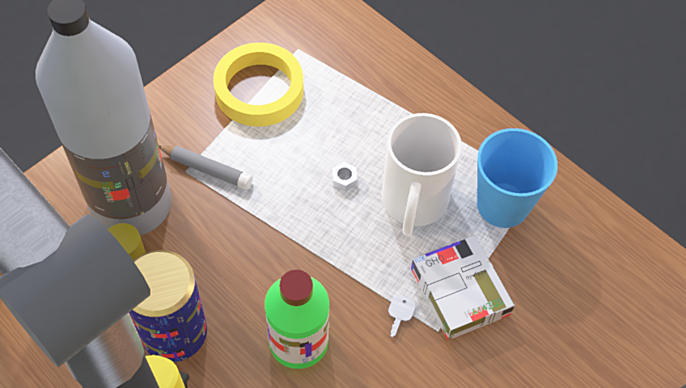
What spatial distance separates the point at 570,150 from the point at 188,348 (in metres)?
1.235

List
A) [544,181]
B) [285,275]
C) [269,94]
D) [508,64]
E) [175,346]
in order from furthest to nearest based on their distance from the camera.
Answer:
[508,64]
[269,94]
[544,181]
[175,346]
[285,275]

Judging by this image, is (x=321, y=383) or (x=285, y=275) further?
(x=321, y=383)

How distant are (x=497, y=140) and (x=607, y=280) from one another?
188 millimetres

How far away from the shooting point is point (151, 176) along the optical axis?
957 mm

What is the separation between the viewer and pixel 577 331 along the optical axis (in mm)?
980

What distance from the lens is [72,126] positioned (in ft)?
2.776

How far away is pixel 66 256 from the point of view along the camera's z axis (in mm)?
513

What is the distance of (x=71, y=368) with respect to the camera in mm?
561

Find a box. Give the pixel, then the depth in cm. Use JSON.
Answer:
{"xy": [462, 287], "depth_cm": 97.1}

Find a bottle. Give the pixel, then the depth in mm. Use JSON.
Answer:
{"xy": [103, 120], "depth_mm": 840}

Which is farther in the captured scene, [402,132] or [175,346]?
[402,132]

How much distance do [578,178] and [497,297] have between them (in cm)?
19.3

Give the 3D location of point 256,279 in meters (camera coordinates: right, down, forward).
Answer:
(-0.090, 0.089, 1.001)

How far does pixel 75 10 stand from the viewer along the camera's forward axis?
30.56 inches

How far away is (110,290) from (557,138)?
158.8 centimetres

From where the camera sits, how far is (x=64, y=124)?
85.0 centimetres

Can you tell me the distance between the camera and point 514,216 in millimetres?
1005

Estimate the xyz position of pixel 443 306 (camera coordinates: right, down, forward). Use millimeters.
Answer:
(100, 112, 960)
